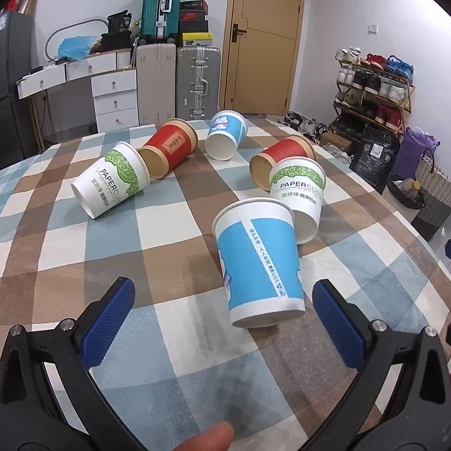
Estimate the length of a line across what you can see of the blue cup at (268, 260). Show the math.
True size ≈ 5.6 cm
Opposite edges: (221, 269), (298, 255)
Size in pixels = √((298 - 221)² + (269 - 255)²) = 78 px
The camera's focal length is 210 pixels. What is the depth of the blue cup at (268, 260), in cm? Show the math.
Depth = focal length × true size / size in pixels = 210 × 5.6 / 78 = 15.1 cm
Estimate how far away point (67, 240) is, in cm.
20.2
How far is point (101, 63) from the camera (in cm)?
104.2
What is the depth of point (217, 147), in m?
0.347
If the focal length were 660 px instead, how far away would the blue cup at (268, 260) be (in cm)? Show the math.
Depth = focal length × true size / size in pixels = 660 × 5.6 / 78 = 47.4 cm
